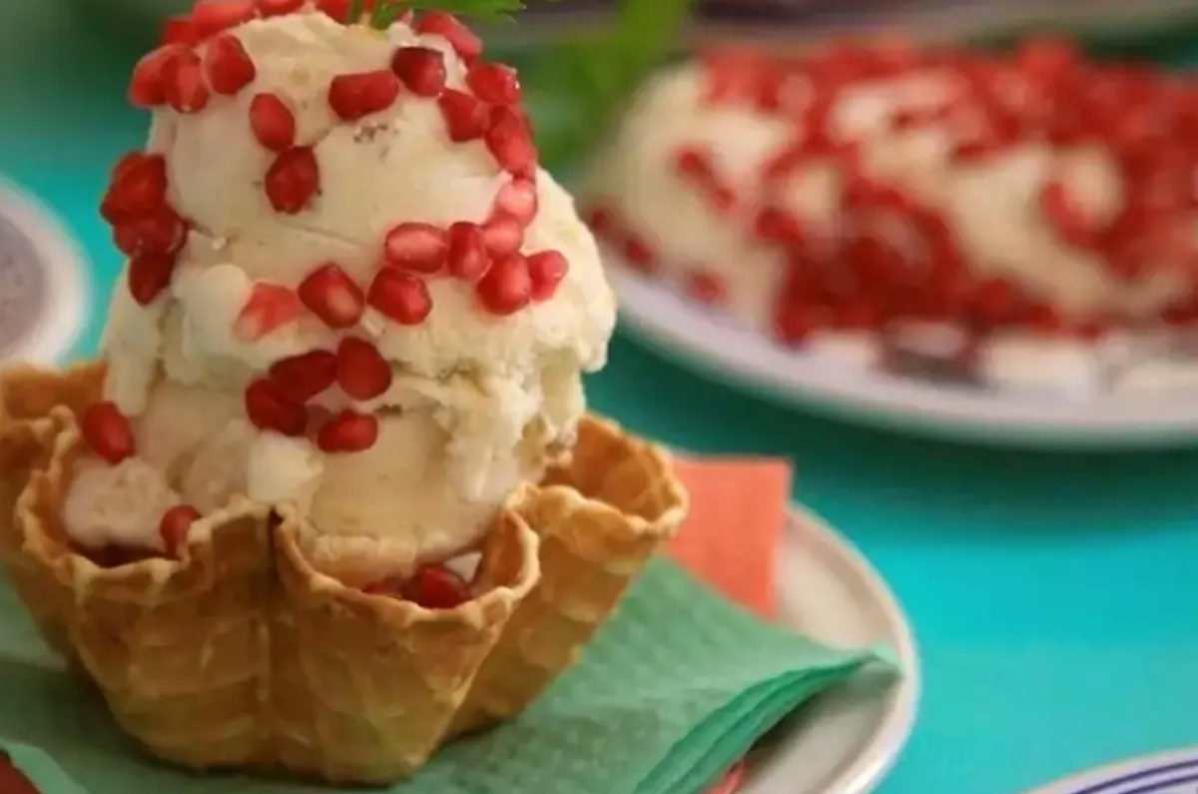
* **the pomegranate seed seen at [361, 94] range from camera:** 37.1 cm.
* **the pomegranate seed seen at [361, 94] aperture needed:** 0.6 cm.
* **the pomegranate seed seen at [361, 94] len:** 1.0 cm.
